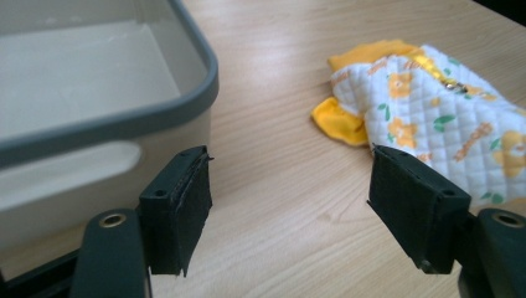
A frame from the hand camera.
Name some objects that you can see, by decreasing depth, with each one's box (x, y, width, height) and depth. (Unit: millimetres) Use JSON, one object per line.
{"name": "white plastic bin", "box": [0, 0, 218, 251], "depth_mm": 248}
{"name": "white quilted floral pouch", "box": [311, 41, 215, 165], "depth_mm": 223}

